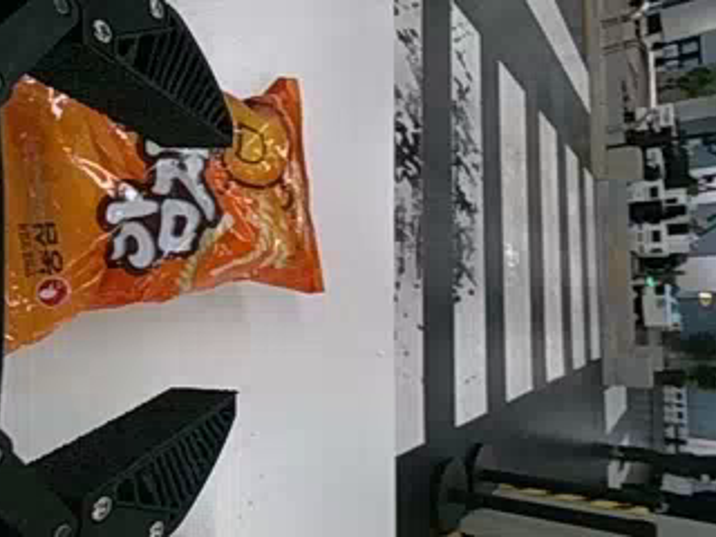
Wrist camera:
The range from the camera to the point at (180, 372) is 36 cm.
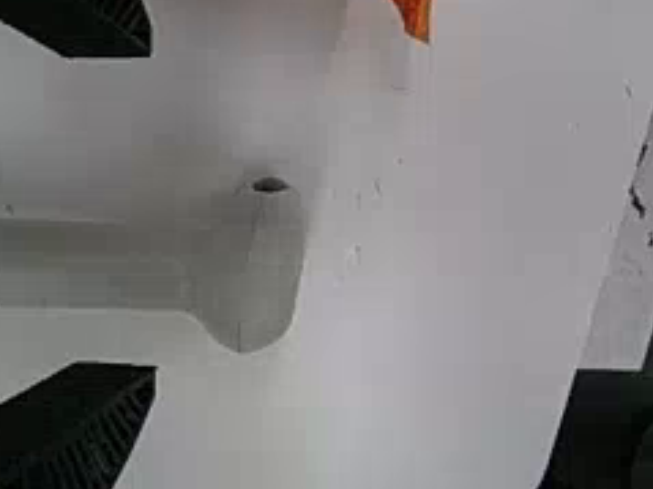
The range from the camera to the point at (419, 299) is 35 cm.
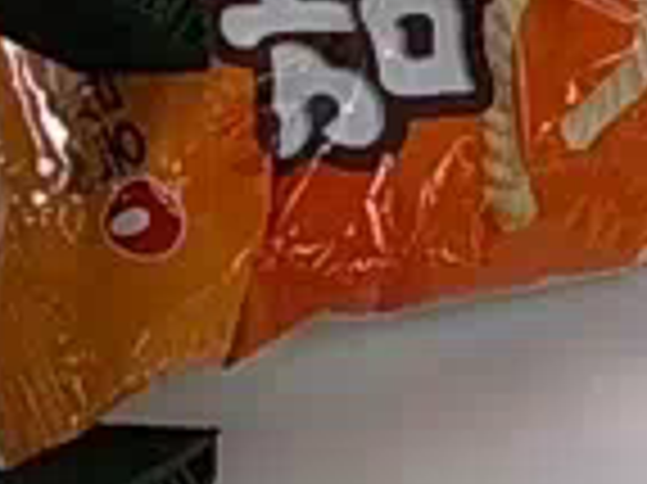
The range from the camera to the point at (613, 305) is 25 cm.
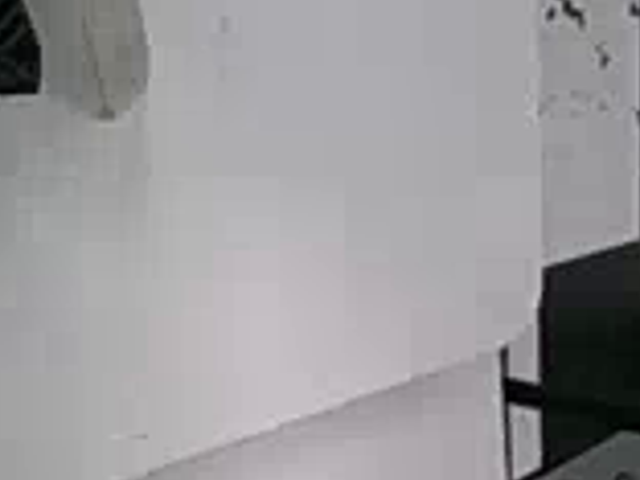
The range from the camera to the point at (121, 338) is 36 cm.
